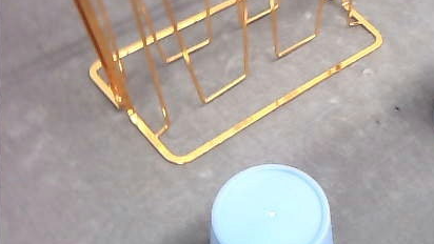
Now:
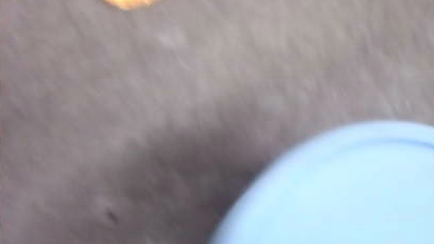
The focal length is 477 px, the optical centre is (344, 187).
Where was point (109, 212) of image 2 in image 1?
out of view
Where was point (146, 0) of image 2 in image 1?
[193, 159]
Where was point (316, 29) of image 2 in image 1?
[278, 158]
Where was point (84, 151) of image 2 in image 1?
[167, 231]
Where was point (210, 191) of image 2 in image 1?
hidden
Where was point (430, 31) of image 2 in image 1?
[338, 149]
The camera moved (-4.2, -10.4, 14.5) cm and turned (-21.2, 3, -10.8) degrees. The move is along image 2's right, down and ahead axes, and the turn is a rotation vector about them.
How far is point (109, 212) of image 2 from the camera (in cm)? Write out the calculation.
Match in image 1: out of view, so can't triangulate
Depth by eye ≈ 16.9 cm
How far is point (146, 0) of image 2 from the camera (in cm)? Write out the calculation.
Match in image 1: (193, 159)
Lens distortion: small
Corrected for the turn = (193, 159) rotated by (21.2, -3, 10.8) degrees = (174, -68)
Parallax in y = -68 - 0 = -68 px
Pixels from centre = -68 - 187 = -255 px
Depth = (focal length · move down - pixels from centre · move ahead) / parallax = (477 · (-10.4) - (-255) · 14.5) / (-68) = (-4960.8 - (-3697.5)) / (-68) = -1263.3 / (-68) = 18.6 cm
